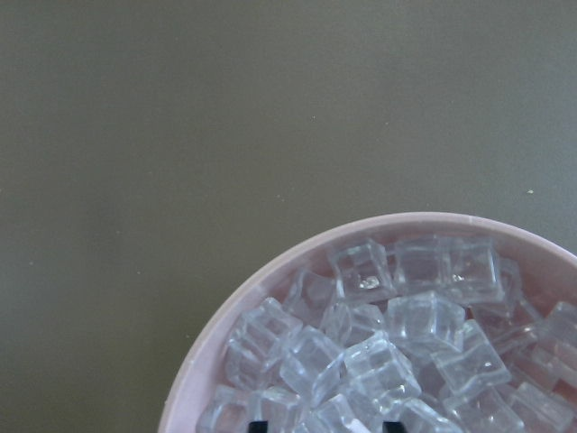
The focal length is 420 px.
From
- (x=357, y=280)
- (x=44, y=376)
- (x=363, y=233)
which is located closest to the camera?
(x=363, y=233)

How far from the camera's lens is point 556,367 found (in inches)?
7.07

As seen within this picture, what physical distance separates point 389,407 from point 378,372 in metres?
0.015

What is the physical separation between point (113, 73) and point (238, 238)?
0.130 meters

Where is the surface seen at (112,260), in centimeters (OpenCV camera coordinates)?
(-10.7, 2.7, 25.2)

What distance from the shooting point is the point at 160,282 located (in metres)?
0.251

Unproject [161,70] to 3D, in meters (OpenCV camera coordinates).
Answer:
(-0.080, -0.090, 0.260)

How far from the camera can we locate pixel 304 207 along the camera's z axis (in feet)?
0.832

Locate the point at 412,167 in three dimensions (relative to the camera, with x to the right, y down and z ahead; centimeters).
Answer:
(7.5, -2.9, 25.5)

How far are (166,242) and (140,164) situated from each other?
1.99 inches

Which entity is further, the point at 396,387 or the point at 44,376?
the point at 44,376

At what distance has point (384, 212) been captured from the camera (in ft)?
0.830

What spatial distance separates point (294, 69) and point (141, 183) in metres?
0.118

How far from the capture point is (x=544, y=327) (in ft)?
0.588

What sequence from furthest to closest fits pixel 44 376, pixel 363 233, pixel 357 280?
pixel 44 376, pixel 357 280, pixel 363 233

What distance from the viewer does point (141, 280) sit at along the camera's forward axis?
0.823 ft

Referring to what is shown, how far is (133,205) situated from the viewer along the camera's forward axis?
0.254m

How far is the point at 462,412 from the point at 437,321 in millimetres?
45

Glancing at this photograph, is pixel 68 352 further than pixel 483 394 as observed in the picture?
Yes

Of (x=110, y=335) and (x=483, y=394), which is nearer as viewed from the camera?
(x=483, y=394)

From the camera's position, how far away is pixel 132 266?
0.252m

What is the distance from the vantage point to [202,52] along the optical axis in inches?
10.27

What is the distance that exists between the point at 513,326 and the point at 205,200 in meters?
0.176
